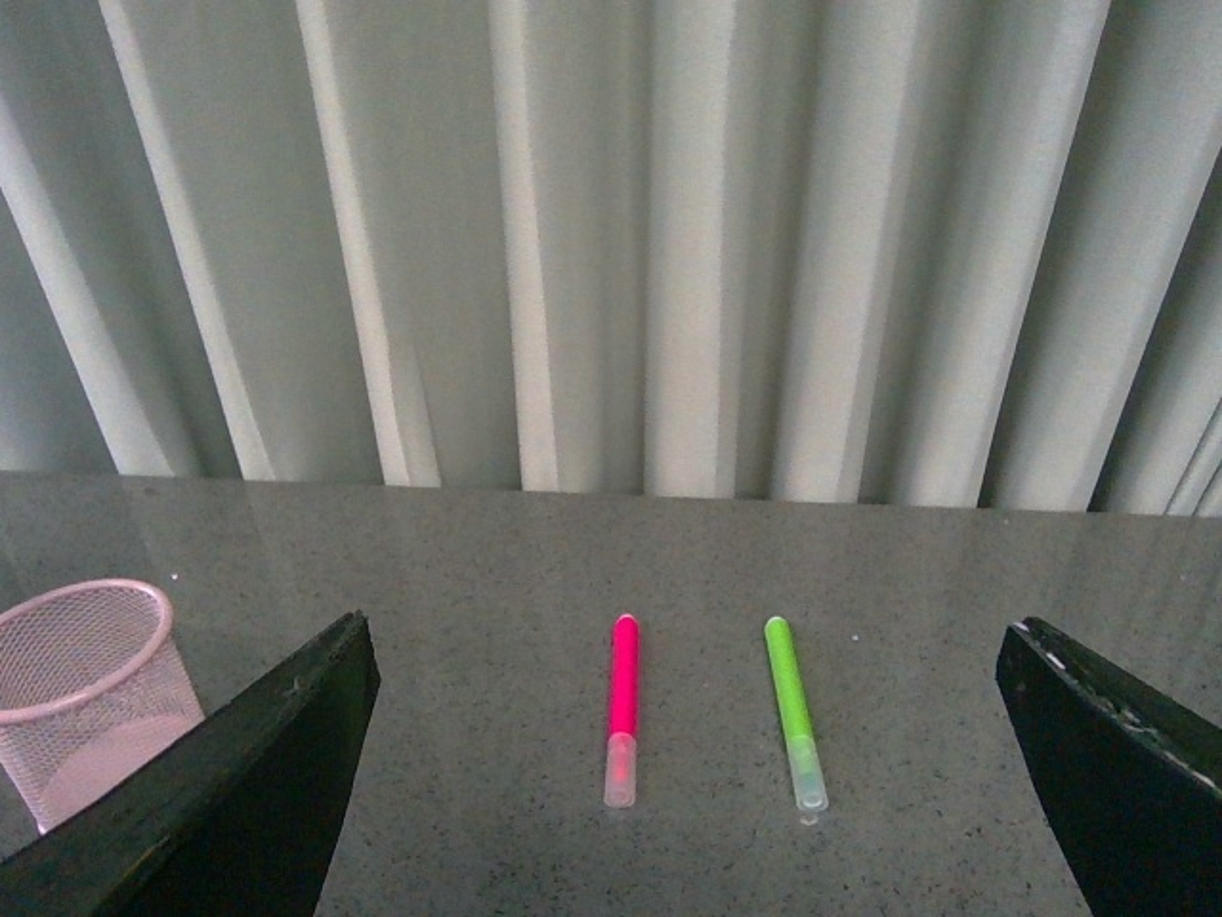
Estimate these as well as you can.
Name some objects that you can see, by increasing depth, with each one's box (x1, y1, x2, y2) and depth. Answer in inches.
1. pink mesh basket: [0, 579, 202, 833]; 13.3 in
2. green marker: [764, 617, 829, 825]; 15.1 in
3. pink marker: [603, 615, 640, 808]; 17.7 in

